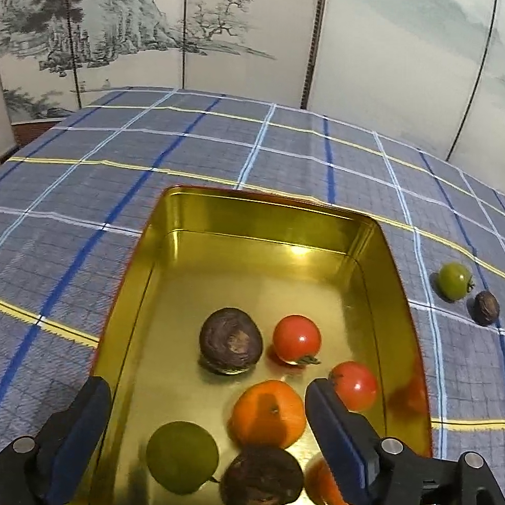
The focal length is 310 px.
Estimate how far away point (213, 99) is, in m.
0.519
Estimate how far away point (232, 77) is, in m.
0.843
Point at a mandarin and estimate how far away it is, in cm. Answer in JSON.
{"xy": [268, 414], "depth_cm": 14.7}
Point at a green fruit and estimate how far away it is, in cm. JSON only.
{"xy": [182, 457], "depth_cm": 13.3}
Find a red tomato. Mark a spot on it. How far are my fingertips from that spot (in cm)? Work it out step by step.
Where the fingertips would meet: pixel (205, 378), depth ≈ 13.1 cm
Red tomato: pixel (298, 338), depth ≈ 18.2 cm
Forward = object depth - fingertip depth = 18.2 - 13.1 = 5.1 cm
Right of the fingertips ≈ 5.6 cm
Down from the fingertips ≈ -1.0 cm
Straight-line distance = √(forward² + right² + down²) = √(5.1² + 5.6² + (-1.0)²) = 7.6 cm
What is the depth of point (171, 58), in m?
0.899
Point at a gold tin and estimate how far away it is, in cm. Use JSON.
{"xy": [128, 338], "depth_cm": 19.8}
